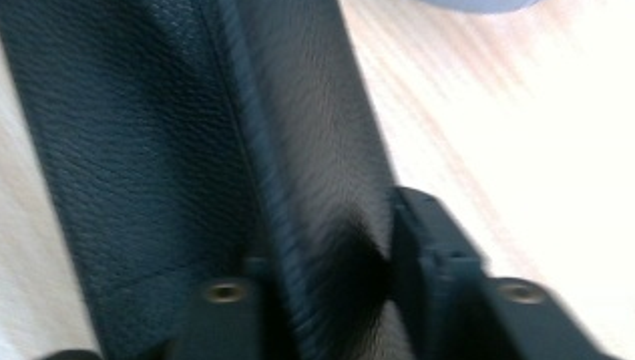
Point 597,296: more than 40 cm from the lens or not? Nope.
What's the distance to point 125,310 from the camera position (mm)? 94 mm.
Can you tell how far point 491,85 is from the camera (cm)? 17.6 cm.
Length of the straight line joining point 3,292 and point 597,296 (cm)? 20.2 cm.
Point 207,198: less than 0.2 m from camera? Yep.
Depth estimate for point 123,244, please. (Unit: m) 0.097 m.
